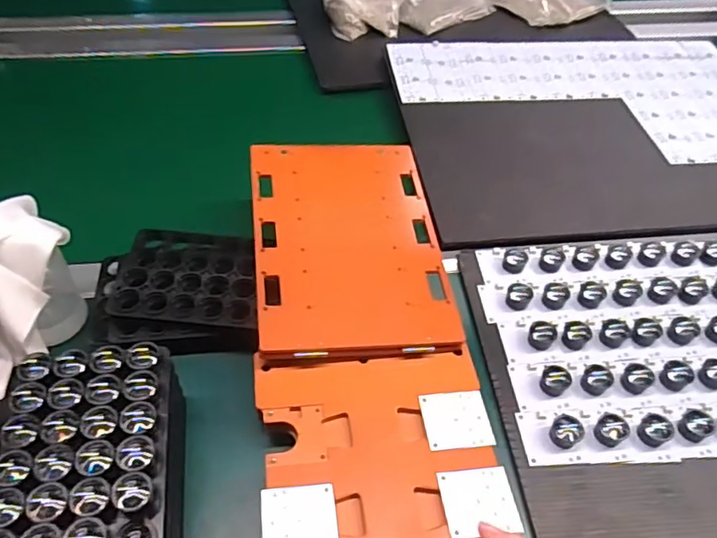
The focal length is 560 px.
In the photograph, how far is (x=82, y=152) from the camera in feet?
2.911

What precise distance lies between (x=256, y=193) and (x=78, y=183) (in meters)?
0.548

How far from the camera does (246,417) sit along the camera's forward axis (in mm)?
433

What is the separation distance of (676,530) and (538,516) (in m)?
0.095

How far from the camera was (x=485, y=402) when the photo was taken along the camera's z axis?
421 millimetres

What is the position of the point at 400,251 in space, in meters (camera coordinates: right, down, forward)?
(0.036, -0.015, 0.491)

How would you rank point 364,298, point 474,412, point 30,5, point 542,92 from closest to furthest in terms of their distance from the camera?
point 474,412
point 364,298
point 542,92
point 30,5

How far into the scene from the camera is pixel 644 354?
49.0cm

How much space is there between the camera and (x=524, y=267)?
547mm

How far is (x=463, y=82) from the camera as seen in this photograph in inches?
29.19

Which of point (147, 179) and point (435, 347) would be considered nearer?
point (435, 347)

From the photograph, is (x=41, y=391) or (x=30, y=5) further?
(x=30, y=5)

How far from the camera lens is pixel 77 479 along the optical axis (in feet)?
1.027

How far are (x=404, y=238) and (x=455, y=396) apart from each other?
149mm

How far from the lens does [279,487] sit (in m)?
0.366

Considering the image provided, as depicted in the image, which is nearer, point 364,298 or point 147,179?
point 364,298

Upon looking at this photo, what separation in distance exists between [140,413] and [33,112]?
688 mm

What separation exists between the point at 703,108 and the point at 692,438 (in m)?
0.471

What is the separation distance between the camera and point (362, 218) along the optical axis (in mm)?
512

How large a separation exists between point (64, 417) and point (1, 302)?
0.356 ft

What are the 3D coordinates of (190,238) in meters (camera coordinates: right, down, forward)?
(-0.157, -0.028, 0.517)

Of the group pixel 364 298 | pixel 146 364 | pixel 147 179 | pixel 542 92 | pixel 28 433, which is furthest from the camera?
pixel 147 179

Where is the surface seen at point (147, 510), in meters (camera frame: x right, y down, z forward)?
(-0.125, 0.143, 0.319)
